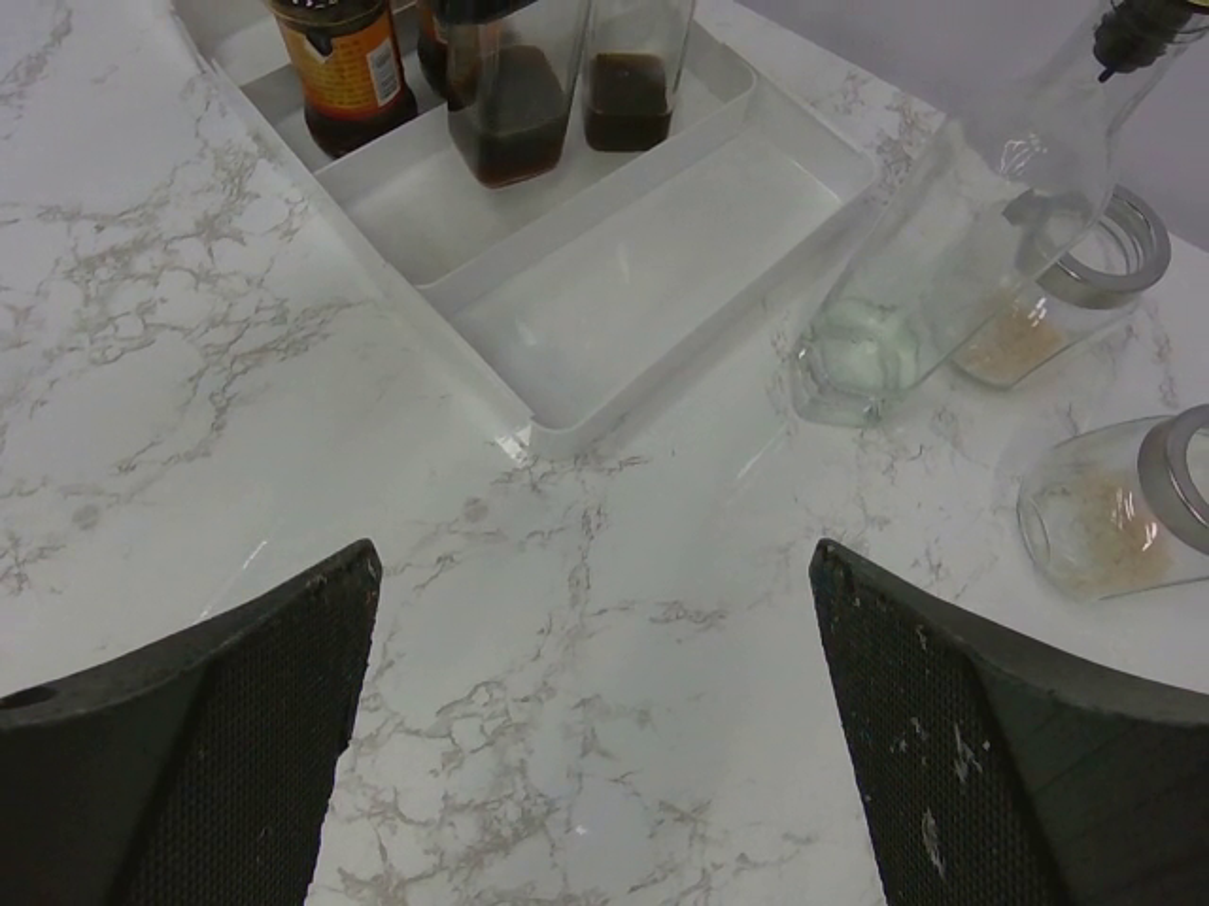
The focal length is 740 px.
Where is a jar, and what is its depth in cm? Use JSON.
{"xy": [1115, 510], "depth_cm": 33.3}
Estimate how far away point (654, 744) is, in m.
0.354
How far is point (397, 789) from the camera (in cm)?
33.7
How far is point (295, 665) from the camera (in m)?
0.108
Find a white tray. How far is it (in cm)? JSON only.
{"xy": [580, 278], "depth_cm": 43.9}
